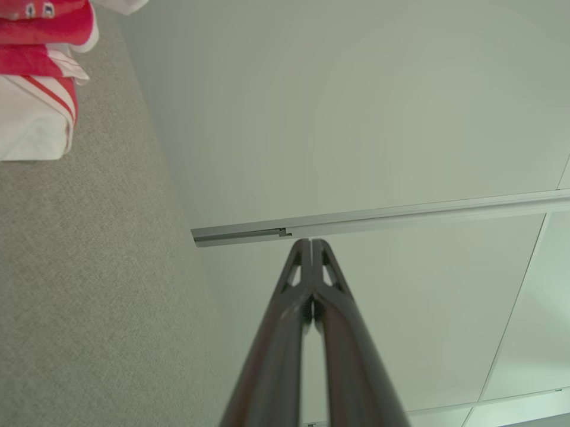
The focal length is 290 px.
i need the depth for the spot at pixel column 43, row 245 From where the picture was taken, the spot at pixel column 43, row 245 is about 18.6 cm away.
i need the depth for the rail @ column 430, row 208 From where the picture was taken, the rail @ column 430, row 208 is about 74.8 cm away.
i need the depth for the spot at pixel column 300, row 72 From where the picture was taken, the spot at pixel column 300, row 72 is about 59.6 cm away.
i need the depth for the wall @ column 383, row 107 From where the picture was taken, the wall @ column 383, row 107 is about 62.5 cm away.
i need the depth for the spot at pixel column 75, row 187 From where the picture was taken, the spot at pixel column 75, row 187 is about 21.9 cm away.
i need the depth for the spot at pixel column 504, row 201 From where the picture was taken, the spot at pixel column 504, row 201 is about 73.6 cm away.
